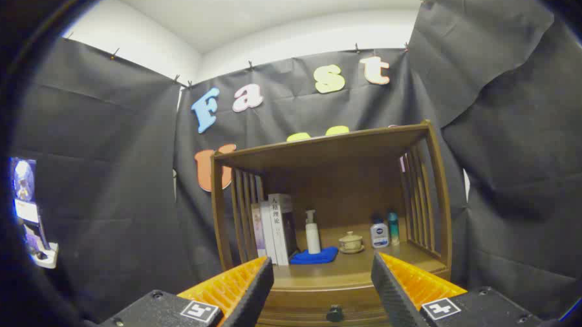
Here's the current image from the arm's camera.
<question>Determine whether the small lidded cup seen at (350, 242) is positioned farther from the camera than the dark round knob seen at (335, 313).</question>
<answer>yes</answer>
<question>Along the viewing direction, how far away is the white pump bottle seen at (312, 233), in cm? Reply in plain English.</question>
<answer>The range from the camera to the white pump bottle seen at (312, 233) is 71.8 cm.</answer>
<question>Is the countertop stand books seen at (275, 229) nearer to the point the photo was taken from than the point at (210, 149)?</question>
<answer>yes</answer>
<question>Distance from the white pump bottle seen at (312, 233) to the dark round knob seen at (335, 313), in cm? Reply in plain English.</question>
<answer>Measured point to point, the dark round knob seen at (335, 313) and the white pump bottle seen at (312, 233) are 38.9 cm apart.</answer>
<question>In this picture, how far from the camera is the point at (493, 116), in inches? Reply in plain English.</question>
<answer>The point at (493, 116) appears at a camera distance of 21.8 in.</answer>
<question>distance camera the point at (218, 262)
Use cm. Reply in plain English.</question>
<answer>From the lens, the point at (218, 262) is about 109.5 cm away.</answer>
